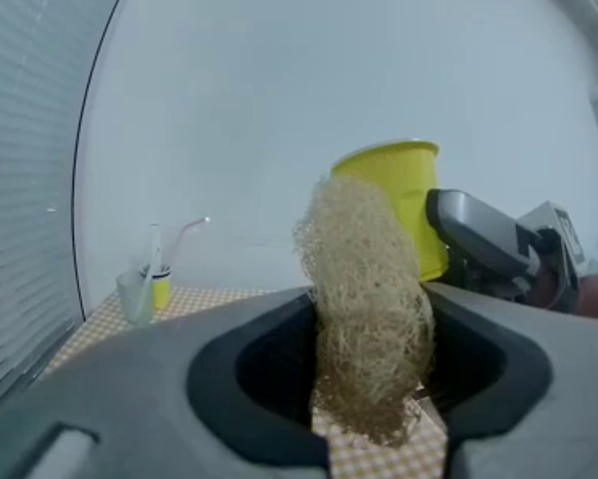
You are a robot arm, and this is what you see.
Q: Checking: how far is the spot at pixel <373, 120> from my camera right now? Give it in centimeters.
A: 72.1cm from the camera.
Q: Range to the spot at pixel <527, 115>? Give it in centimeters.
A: Looks like 78.0cm.
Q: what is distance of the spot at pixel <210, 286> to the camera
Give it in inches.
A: Somewhere near 31.6in.
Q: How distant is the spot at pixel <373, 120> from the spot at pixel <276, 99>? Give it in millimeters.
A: ~332mm
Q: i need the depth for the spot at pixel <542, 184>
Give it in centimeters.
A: Approximately 89.4cm.
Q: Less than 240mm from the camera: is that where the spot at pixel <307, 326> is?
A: Yes
